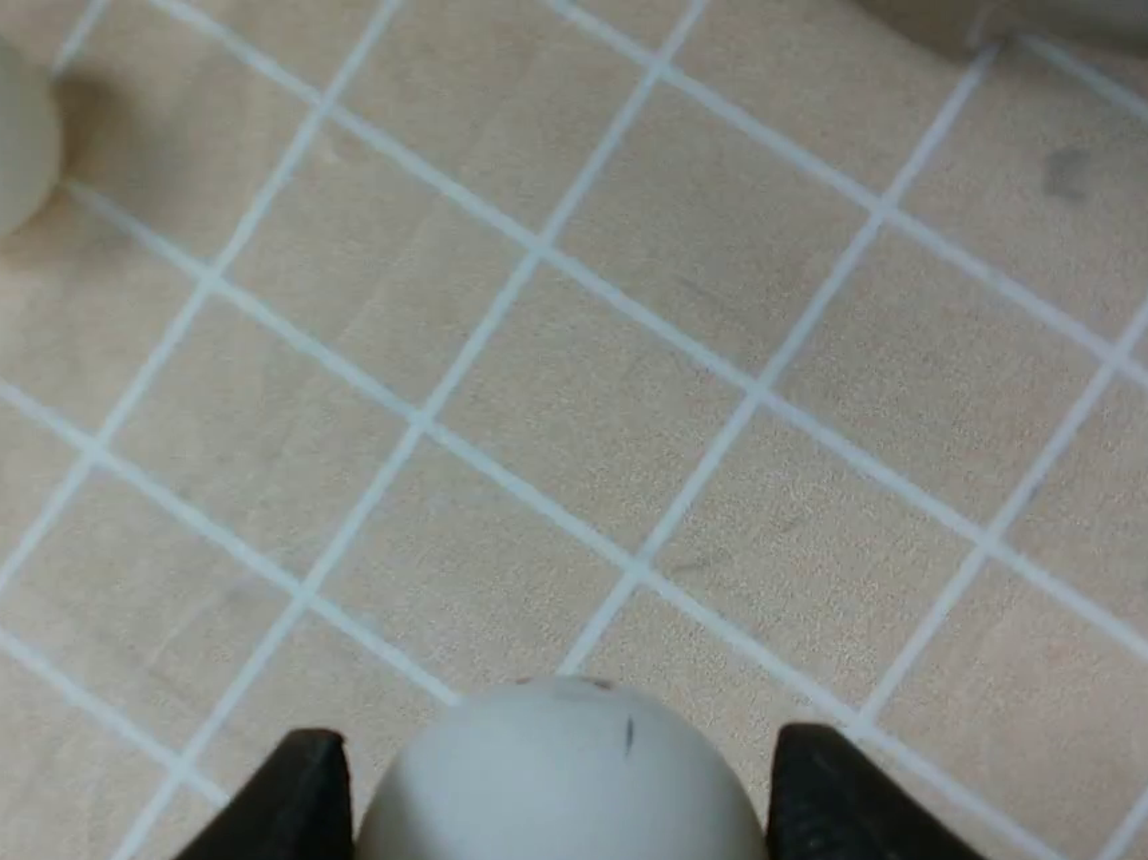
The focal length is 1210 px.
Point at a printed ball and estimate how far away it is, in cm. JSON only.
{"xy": [559, 847], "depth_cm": 9.7}
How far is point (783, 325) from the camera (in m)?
0.221
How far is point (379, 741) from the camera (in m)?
0.225
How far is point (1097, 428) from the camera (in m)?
0.217
